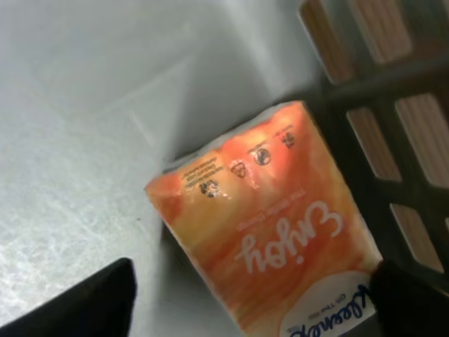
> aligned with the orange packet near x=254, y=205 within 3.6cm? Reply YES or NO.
YES
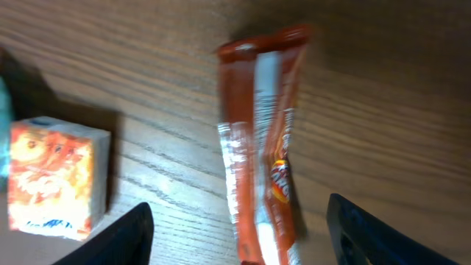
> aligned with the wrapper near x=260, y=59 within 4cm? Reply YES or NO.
NO
